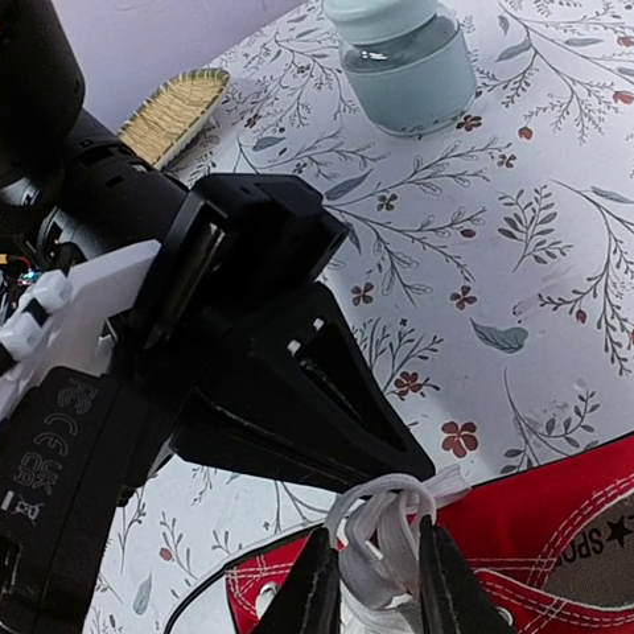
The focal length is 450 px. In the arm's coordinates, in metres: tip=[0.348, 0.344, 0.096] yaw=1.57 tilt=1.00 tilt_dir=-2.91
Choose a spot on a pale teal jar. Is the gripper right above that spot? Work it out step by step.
Pale teal jar: at (403, 49)
Going straight down, the gripper lands at: (398, 544)
Offset right in the picture ≈ 0.015 m
Offset up in the picture ≈ 0.243 m
Picture right, in the arm's axes = (cos(yaw), sin(yaw)) = (cos(1.57), sin(1.57)) = (0.001, 1.000)
Picture up, in the arm's axes = (-sin(yaw), cos(yaw)) = (-1.000, 0.001)
Move = offset right × picture right + offset up × picture up = 0.015 × (0.001, 1.000) + 0.243 × (-1.000, 0.001) = (-0.243, 0.015) m
Goal = tip + move = (0.348, 0.344) + (-0.243, 0.015) = (0.105, 0.359) m
Length of the move = √((-0.243)² + 0.015²) = 0.243 m
Lined up (within 0.02 m)? 0.243 ≥ 0.02, so no
